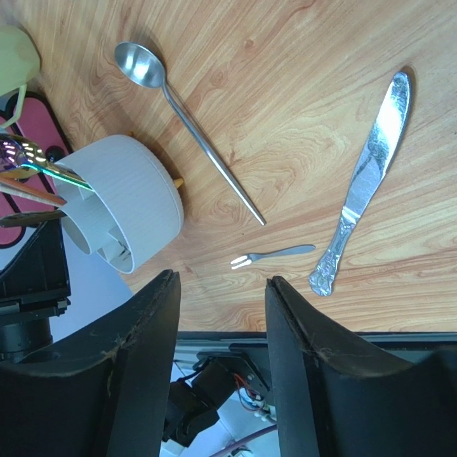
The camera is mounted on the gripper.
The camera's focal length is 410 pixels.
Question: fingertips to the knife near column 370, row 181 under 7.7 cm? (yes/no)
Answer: No.

